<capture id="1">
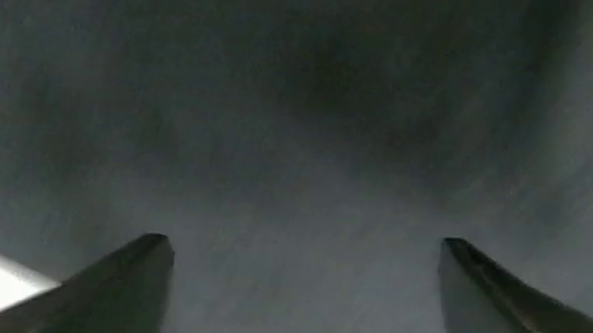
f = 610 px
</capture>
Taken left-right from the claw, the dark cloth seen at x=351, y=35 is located one centimetre to the right.
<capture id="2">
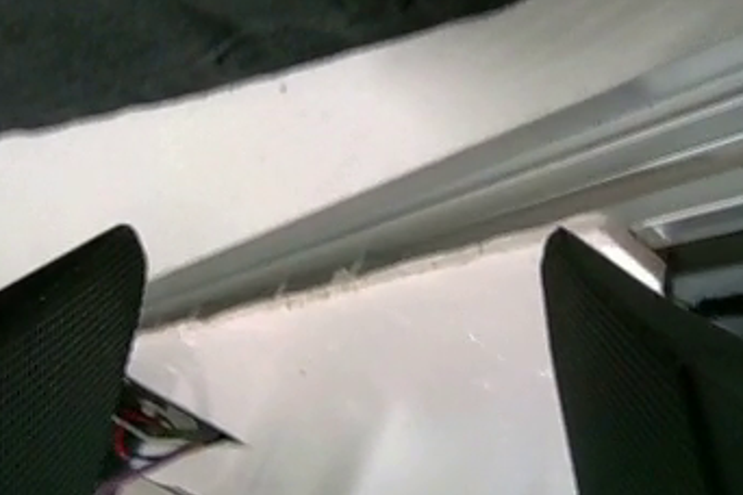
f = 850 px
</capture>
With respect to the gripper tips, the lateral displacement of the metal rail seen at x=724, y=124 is eight centimetres to the right.
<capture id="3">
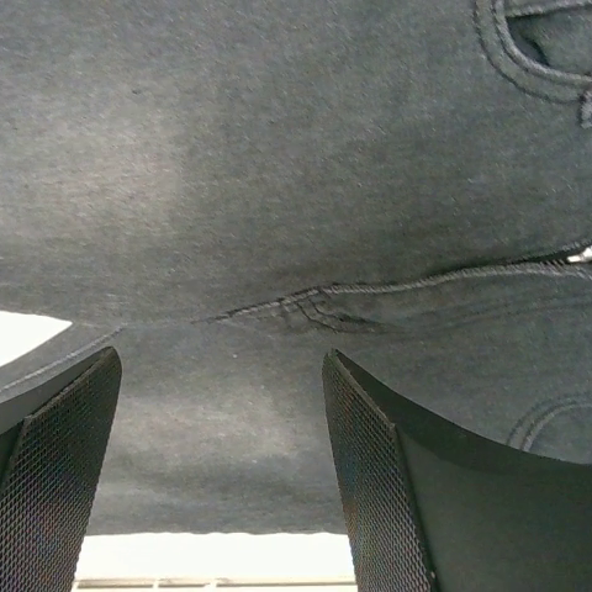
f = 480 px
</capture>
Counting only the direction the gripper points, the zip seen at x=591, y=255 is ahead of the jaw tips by six centimetres.
